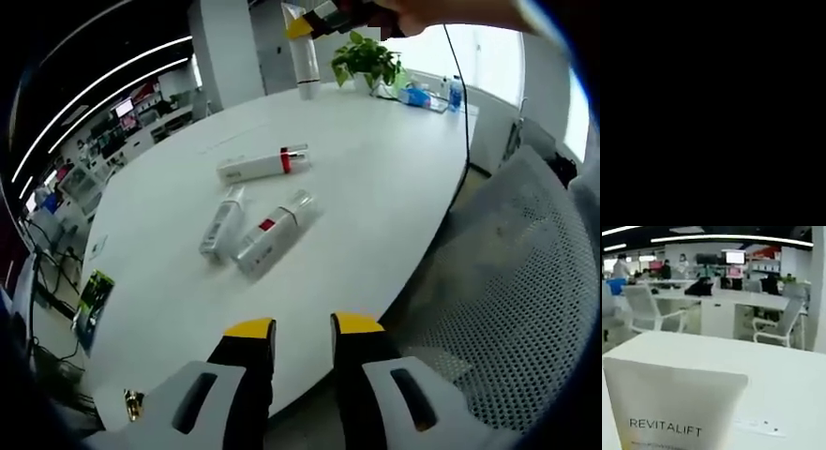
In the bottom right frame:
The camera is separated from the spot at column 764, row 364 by 2.6 feet.
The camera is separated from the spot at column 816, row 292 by 8.1 feet.
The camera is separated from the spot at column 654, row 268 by 17.9 feet.
